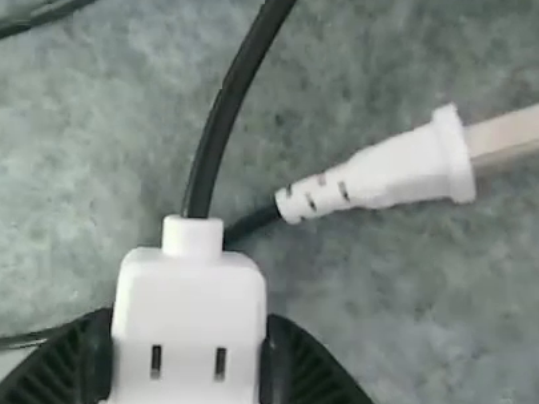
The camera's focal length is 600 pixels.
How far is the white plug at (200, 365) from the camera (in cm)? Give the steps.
True span ~ 2.8 cm
Endpoints: (115, 360), (258, 369)
Span in pixels = sqrt((258 - 115)**2 + (369 - 360)**2) = 143 px
Depth = focal length * true span / span in pixels = 600 * 2.8 / 143 = 11.7 cm
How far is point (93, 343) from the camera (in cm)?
11.4
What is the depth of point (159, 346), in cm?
11.8
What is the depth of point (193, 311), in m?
0.117
